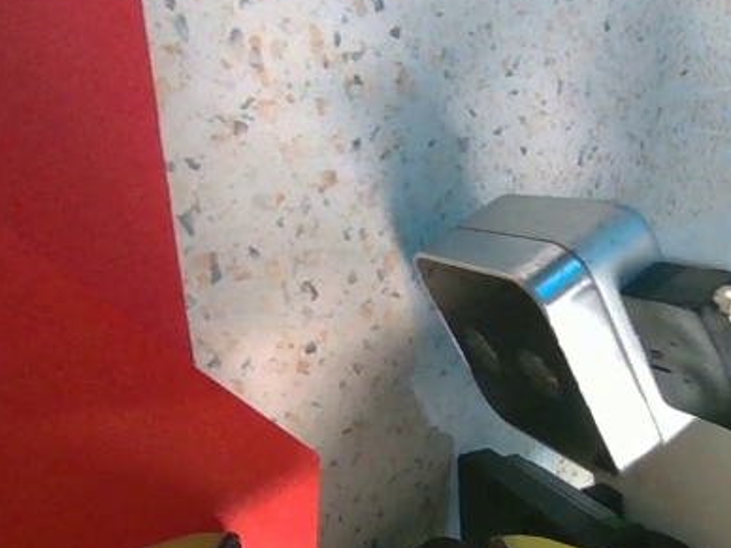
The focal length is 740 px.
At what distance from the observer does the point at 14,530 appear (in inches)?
3.13

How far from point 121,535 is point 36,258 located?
35 mm

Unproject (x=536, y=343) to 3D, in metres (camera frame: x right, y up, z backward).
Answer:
(0.027, -0.011, -0.116)

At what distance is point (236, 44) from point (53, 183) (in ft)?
0.123

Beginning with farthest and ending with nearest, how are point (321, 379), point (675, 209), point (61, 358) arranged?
point (675, 209) > point (321, 379) > point (61, 358)

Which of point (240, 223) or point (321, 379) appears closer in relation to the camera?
point (240, 223)

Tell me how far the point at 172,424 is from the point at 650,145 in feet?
0.684

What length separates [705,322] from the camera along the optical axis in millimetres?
98

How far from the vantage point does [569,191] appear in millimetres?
205

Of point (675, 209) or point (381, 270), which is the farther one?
point (675, 209)

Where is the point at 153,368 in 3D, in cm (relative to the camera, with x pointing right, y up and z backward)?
(-2.7, -1.2, -9.3)

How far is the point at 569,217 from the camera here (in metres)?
0.119

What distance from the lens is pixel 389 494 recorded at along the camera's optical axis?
0.518ft

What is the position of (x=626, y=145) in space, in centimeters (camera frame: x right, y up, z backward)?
(8.2, 4.0, -23.2)

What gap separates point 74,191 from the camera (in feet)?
0.277

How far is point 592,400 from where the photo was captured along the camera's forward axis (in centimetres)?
11.3

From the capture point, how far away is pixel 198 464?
9.4 centimetres

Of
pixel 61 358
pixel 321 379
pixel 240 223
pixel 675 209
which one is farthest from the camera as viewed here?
pixel 675 209

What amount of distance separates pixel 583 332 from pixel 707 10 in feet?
0.706

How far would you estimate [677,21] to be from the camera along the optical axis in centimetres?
25.0

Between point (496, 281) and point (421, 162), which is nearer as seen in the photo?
point (496, 281)

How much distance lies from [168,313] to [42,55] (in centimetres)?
3.5
